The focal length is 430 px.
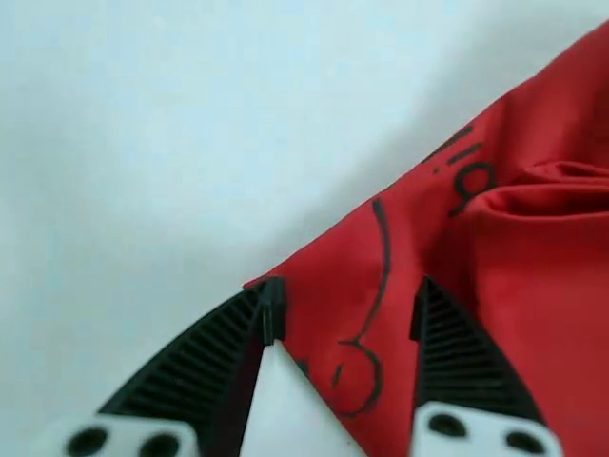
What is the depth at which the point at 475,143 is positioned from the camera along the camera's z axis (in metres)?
0.154

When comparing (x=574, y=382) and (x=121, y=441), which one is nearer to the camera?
(x=121, y=441)

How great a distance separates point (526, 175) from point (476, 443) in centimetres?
10.3

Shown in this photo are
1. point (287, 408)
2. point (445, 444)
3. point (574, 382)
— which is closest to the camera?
point (445, 444)

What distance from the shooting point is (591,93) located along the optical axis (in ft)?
0.467

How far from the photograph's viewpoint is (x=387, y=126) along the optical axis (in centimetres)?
16.2

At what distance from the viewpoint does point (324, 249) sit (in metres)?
0.158

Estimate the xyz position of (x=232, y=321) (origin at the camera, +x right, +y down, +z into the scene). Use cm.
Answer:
(-1.8, 2.3, 10.9)

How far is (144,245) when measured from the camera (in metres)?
0.181

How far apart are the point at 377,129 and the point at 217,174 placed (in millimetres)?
66

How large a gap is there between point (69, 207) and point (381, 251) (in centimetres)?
13.2

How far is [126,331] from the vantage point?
0.185 meters

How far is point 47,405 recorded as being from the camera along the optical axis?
0.633 feet

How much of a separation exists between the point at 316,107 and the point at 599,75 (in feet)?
0.313

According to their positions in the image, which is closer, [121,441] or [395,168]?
[121,441]

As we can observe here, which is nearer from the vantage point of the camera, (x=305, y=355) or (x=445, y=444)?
(x=445, y=444)

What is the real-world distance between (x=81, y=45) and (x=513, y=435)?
0.199 meters

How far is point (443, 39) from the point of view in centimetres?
15.7

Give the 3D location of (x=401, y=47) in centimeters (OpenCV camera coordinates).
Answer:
(3.6, -6.7, 15.9)

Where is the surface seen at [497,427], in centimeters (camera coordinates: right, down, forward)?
(3.3, 3.4, 7.4)

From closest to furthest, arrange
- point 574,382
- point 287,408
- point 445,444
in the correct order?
point 445,444 → point 574,382 → point 287,408

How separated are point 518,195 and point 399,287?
50 mm

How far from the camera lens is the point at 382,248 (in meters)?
0.156
